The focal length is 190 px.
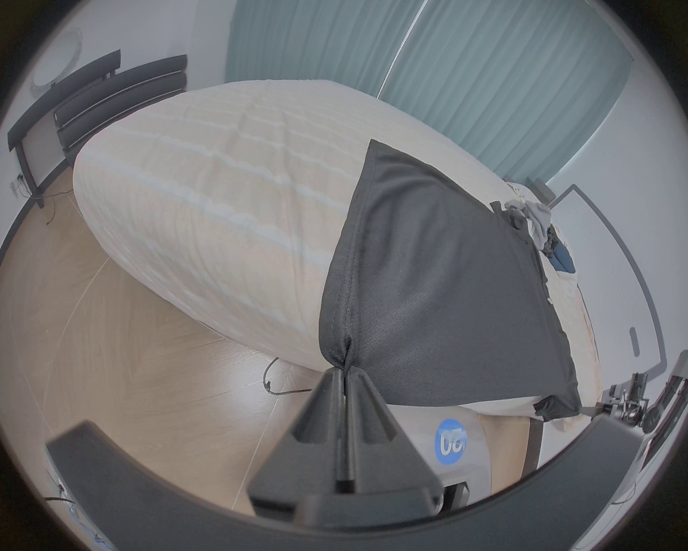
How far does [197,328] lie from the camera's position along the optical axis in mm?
429

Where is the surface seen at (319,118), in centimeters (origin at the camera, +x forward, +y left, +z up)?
(34.6, 5.3, 36.0)

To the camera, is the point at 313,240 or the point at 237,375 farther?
the point at 237,375

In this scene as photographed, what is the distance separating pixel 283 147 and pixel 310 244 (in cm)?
18.6

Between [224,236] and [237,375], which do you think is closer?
[224,236]

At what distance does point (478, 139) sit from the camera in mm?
1112

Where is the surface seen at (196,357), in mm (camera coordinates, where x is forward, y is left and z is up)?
(392, 391, -221)

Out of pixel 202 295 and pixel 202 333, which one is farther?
pixel 202 333

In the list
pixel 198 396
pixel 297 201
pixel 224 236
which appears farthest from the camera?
pixel 198 396

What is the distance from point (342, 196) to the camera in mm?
218

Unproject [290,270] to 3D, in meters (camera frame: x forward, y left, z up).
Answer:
(0.152, 0.044, 0.004)

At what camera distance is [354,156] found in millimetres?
290

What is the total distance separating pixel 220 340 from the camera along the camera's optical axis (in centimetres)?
44.1

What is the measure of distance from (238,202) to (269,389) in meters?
0.47

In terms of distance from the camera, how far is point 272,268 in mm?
150

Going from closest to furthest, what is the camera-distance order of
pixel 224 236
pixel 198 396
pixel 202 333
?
pixel 224 236
pixel 198 396
pixel 202 333

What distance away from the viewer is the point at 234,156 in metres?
0.20

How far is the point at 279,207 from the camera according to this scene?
177mm

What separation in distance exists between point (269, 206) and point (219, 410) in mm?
510

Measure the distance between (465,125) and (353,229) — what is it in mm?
1783

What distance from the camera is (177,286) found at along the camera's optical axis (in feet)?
0.68

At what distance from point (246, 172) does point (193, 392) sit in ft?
1.73

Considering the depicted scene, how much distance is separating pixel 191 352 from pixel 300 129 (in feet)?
1.94
